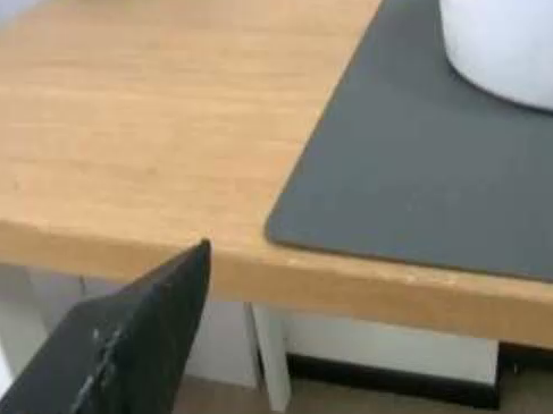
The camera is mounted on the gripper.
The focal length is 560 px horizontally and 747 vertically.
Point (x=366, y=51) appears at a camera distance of 17.6in.
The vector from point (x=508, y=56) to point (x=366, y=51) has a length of 5.3in.
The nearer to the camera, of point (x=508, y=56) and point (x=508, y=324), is point (x=508, y=324).
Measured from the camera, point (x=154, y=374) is 4.1in away.
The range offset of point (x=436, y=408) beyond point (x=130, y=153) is 31.1in.
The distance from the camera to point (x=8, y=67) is 20.0in.
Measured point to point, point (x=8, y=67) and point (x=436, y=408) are 38.2in apart.
